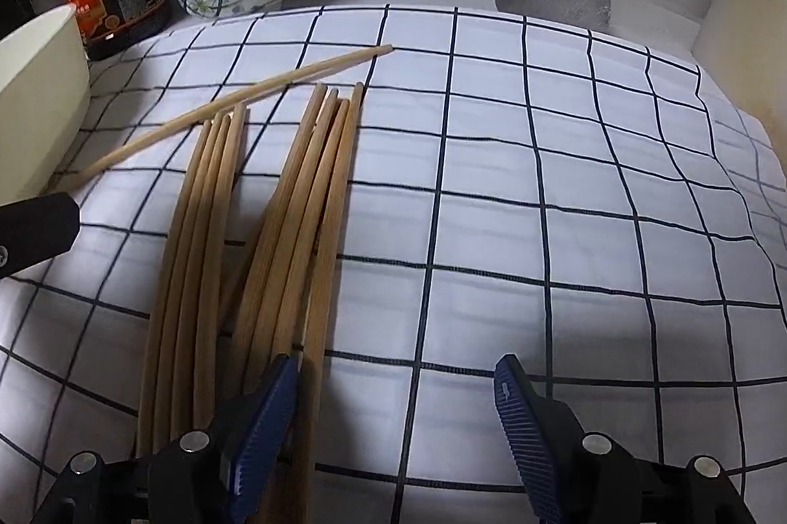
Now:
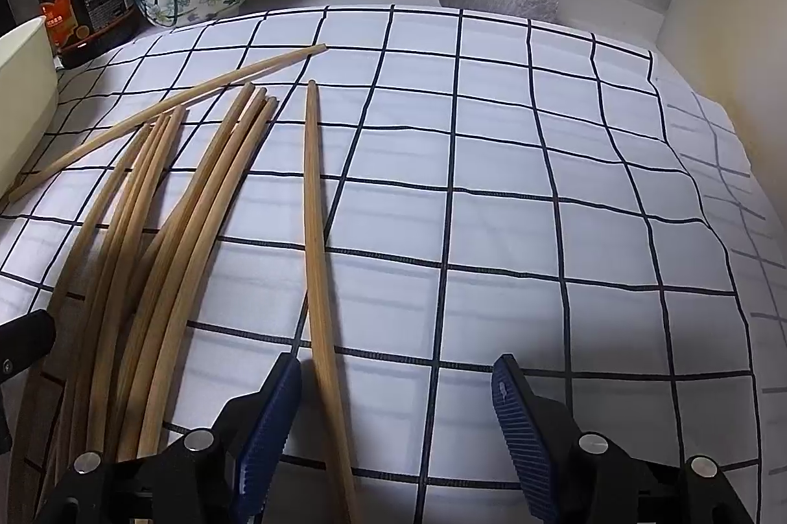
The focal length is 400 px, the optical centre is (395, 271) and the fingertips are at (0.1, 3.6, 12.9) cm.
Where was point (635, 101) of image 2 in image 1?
[687, 116]
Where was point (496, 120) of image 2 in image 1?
[567, 134]
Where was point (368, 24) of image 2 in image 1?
[433, 26]
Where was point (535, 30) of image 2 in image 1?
[595, 41]
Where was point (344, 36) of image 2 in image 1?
[410, 37]
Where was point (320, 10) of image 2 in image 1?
[381, 8]
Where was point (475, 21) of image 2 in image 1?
[539, 29]
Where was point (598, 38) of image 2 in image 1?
[653, 52]
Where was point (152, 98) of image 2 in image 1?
[202, 94]
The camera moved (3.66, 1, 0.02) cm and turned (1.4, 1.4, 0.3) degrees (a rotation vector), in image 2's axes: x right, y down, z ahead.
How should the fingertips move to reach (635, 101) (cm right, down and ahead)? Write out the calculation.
Same point in image 1: (687, 116)
Lens distortion: too large to triangulate
Depth by eye ~ 21.2 cm
Right of the camera ~ 15.9 cm
Down from the camera ~ -11.3 cm
Offset = (right, down, depth) - fingertips = (15.9, -11.3, 21.2) - (0.1, 3.6, 12.9) = (15.8, -14.9, 8.3) cm
Between the fingers? no
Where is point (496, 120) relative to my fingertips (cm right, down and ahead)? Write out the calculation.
Same point in image 1: (567, 134)
Lens distortion: too large to triangulate
Depth by eye ~ 19.8 cm
Right of the camera ~ 5.4 cm
Down from the camera ~ -8.1 cm
Offset = (right, down, depth) - fingertips = (5.4, -8.1, 19.8) - (0.1, 3.6, 12.9) = (5.3, -11.7, 6.9) cm
Between the fingers? no
